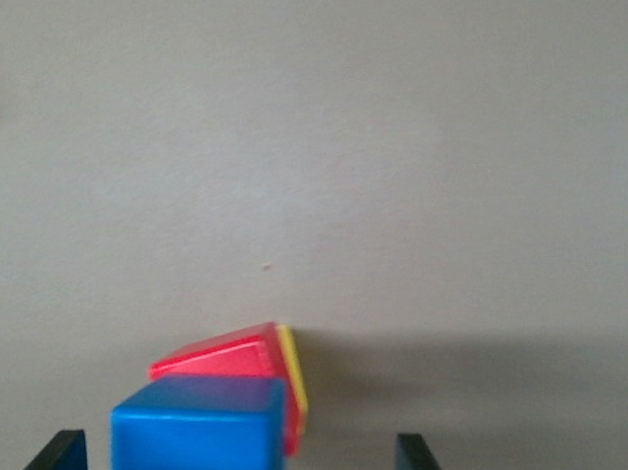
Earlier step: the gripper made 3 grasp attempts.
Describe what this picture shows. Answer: A close view from a gripper shows a blue block beside a red and yellow one on a plain grey surface, with two dark gripper fingertips at the bottom edge.
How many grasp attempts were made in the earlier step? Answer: 3 attempts
Depth check: which is nearer the camera, the spot at pixel (482, 168) or the red cube at (229, 355)? Answer: red cube at (229, 355)
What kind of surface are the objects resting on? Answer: A plain grey surface
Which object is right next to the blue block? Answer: A red block with a yellow piece on its side is right next to the blue block.
So how far away from us is the spot at pixel (617, 320) in this picture in centimetres? Answer: 29.2
